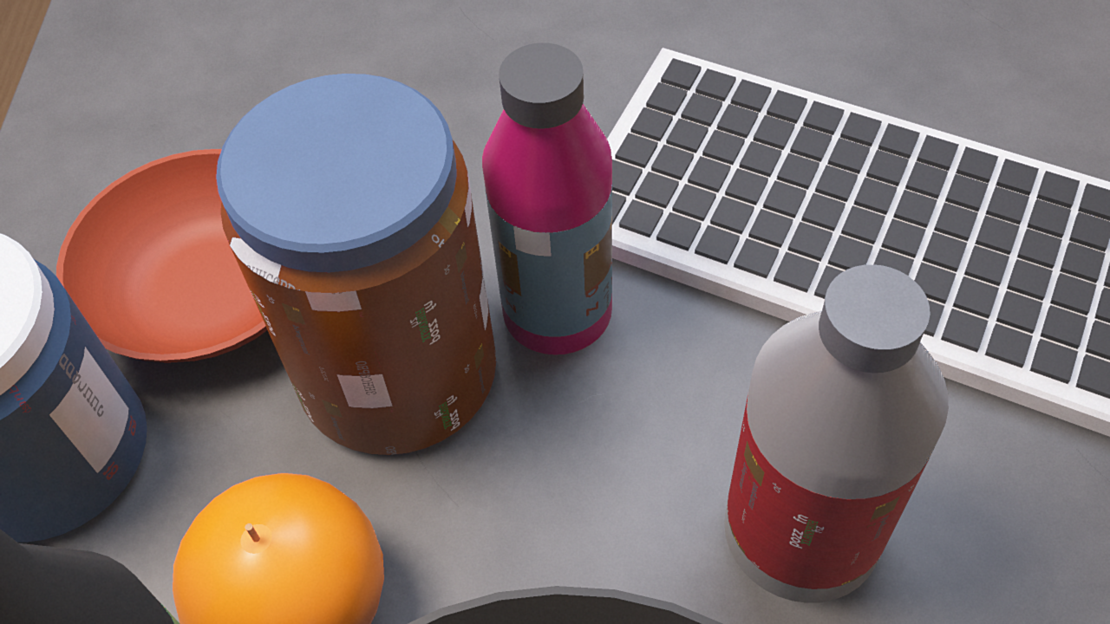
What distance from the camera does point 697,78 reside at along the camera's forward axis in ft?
1.949

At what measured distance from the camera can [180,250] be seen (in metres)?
0.557

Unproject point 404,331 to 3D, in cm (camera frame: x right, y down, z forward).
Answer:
(-5.4, 0.7, 41.8)

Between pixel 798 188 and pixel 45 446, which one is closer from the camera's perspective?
pixel 45 446

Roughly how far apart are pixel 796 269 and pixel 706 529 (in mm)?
127

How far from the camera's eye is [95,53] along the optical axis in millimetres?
643

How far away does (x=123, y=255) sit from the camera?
54.8cm

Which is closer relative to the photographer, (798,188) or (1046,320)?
(1046,320)

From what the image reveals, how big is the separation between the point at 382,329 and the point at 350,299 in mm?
23

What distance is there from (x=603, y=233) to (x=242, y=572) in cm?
18.9

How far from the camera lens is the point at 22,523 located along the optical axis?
45.9 centimetres

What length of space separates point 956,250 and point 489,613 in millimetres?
269

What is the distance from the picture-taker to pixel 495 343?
0.525m

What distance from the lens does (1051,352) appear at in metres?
0.491

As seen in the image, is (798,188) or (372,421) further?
(798,188)

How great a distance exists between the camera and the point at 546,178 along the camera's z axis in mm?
428

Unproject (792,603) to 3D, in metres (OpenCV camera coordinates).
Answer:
(0.093, 0.114, 0.452)

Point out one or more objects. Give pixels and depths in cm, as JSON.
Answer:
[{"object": "jar", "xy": [362, 258], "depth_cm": 38.3}, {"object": "bottle", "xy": [550, 204], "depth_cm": 43.3}]
